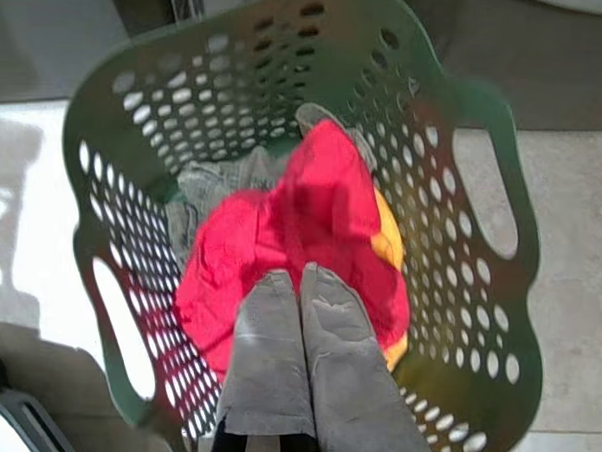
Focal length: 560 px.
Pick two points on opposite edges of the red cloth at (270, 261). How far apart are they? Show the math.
Real span ≈ 21.4 cm
Edges: (177, 291), (379, 226)
Span in the image = √((379 - 177)² + (291 - 226)²) = 212 px
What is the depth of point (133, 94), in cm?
46.1
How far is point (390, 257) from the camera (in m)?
0.576
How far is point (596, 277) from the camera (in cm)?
74.4
